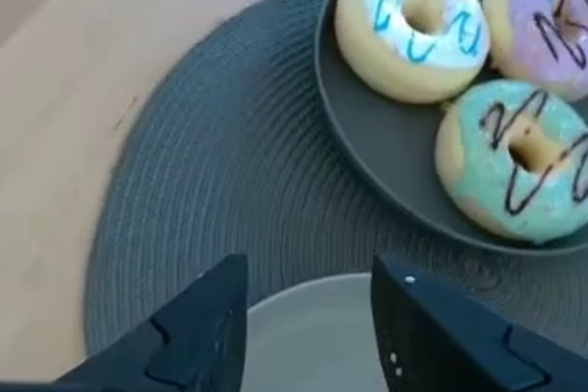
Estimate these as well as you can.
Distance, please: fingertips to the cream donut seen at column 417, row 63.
About 18.4 centimetres straight-line.

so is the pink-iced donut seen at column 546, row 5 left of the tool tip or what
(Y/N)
N.

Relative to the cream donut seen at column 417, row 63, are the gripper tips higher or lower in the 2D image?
In the 2D image, the gripper tips appear lower than the cream donut seen at column 417, row 63.

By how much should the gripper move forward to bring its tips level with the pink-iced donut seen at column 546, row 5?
I'd say 19.5 centimetres.

